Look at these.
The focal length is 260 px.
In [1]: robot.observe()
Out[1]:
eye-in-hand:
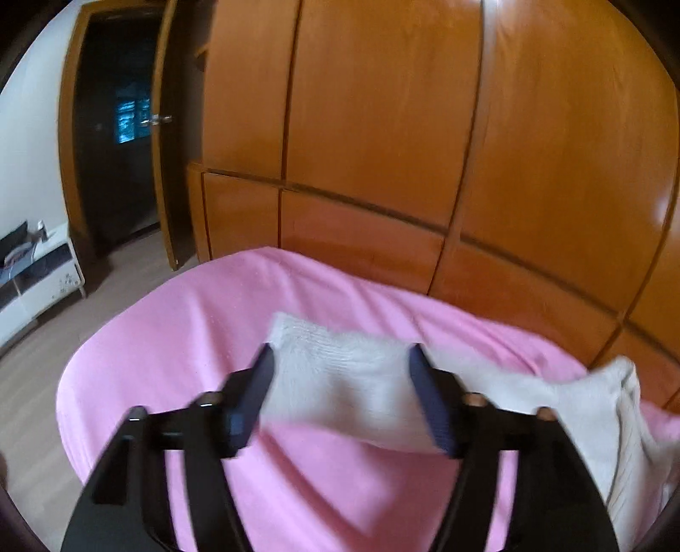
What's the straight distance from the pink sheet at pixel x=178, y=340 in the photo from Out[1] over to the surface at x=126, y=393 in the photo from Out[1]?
Around 110 mm.
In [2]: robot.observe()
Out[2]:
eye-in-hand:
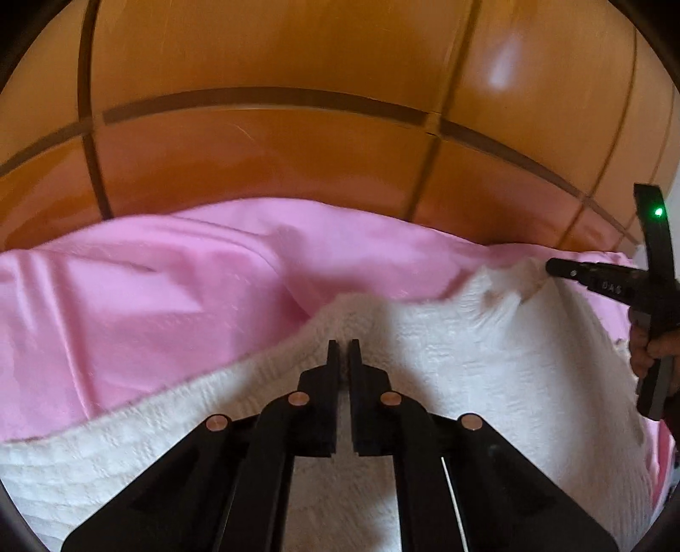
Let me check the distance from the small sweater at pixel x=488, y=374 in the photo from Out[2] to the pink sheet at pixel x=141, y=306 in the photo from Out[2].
286 mm or so.
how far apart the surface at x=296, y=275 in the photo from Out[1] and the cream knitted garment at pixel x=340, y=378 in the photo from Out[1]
Roughly 220 mm.
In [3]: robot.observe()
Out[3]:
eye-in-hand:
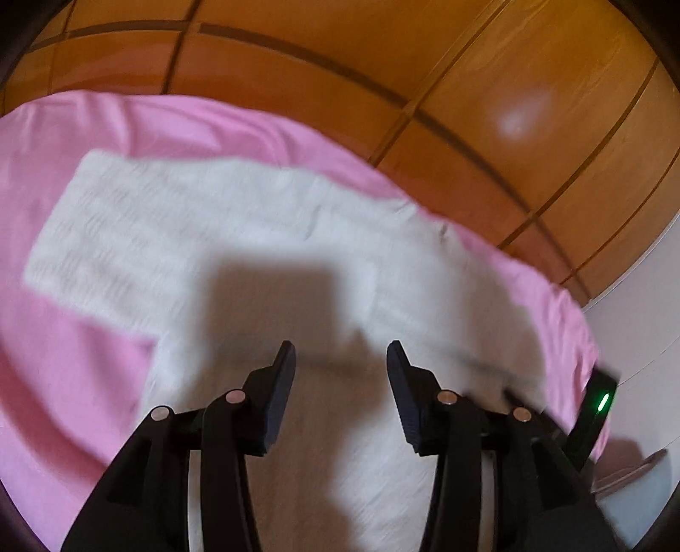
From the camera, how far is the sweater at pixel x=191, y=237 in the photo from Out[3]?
Somewhere near 146 mm.
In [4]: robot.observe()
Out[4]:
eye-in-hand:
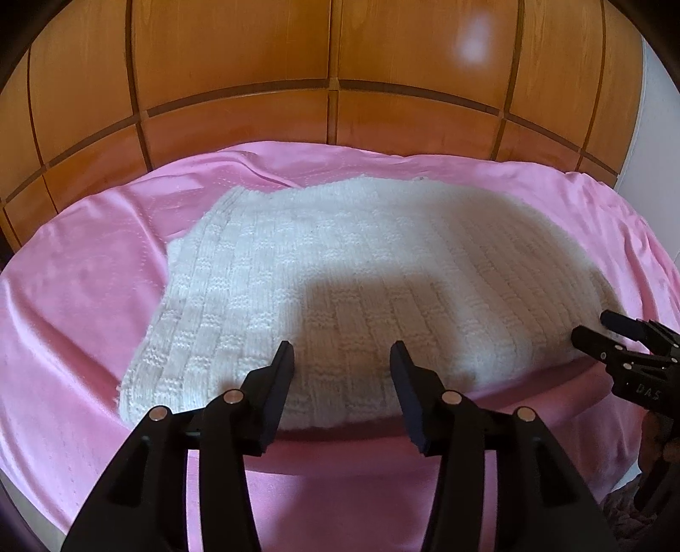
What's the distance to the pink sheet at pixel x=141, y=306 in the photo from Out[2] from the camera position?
It's about 177 mm away.
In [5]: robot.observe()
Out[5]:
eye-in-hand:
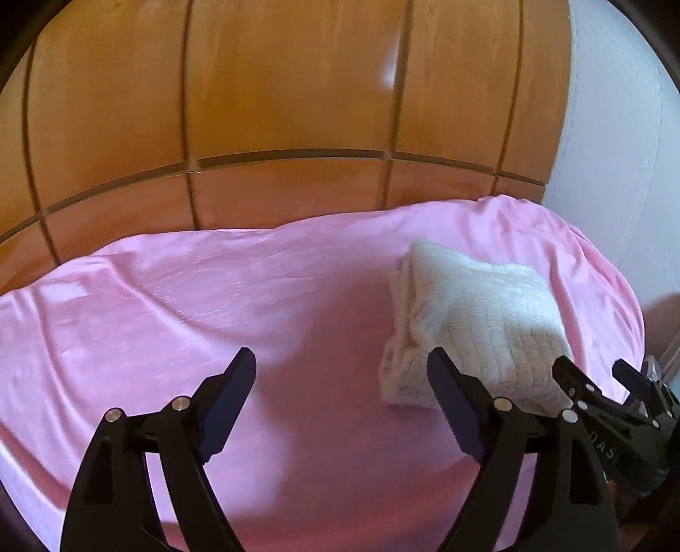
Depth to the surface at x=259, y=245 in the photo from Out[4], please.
It's about 200 mm away.
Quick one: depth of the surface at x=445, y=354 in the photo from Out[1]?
Looks like 345 mm.
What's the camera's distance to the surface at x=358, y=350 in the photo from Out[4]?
I'd estimate 136 mm.
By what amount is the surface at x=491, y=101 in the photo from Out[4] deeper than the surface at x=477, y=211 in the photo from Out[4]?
Estimated 129 mm.
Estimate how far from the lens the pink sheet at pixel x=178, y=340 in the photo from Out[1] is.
Roughly 307 mm from the viewpoint.
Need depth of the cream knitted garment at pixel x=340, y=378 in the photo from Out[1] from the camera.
312 mm from the camera.
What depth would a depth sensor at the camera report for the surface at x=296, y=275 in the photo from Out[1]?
469 mm from the camera.
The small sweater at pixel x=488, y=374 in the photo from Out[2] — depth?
Around 166 mm.
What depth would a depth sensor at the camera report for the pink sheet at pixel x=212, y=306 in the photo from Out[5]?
Around 287 mm.
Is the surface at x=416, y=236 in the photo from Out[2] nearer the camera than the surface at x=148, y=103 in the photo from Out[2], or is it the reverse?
It's the surface at x=148, y=103 in the photo from Out[2].
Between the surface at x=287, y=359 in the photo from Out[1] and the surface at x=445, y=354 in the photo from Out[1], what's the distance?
Approximately 220 mm.
